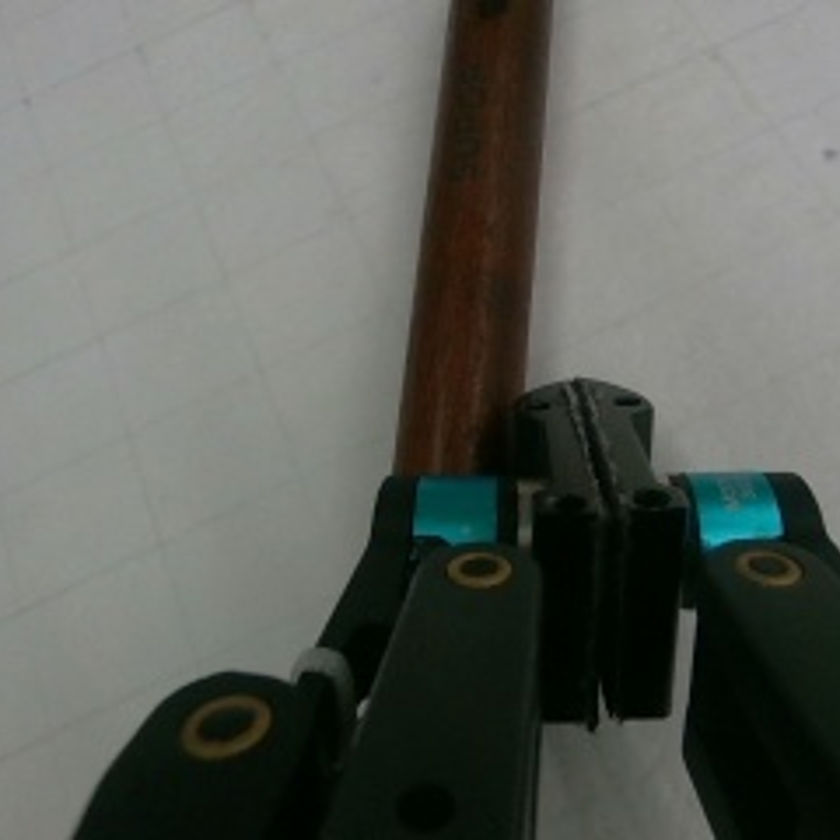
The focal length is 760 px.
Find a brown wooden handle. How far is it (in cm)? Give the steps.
Pixel: (474, 281)
Edge pixels: (425, 232), (533, 245)
Size in pixels = sqrt((533 - 425)^2 + (245 - 232)^2) = 109 px
Actual size: about 1.4 cm
Depth = focal length * actual size / size in pixels = 760 * 1.4 / 109 = 9.8 cm
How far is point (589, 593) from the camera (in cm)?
7.4
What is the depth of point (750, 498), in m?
0.077
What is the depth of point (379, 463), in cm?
11.6
